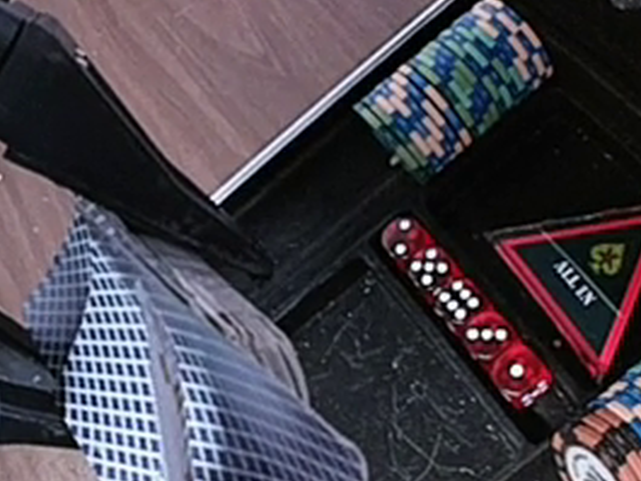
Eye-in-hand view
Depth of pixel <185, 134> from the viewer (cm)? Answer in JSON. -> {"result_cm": 38.2}
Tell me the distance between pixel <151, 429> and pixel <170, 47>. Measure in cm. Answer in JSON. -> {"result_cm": 29.8}
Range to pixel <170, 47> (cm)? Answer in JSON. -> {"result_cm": 41.0}
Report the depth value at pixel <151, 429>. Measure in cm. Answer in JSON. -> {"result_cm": 14.7}
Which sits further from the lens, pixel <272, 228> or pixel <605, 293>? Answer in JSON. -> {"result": "pixel <272, 228>"}
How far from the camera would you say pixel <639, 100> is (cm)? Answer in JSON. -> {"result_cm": 26.2}
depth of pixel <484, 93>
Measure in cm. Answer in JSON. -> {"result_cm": 29.0}
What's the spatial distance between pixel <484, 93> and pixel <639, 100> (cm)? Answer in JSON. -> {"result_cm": 5.6}
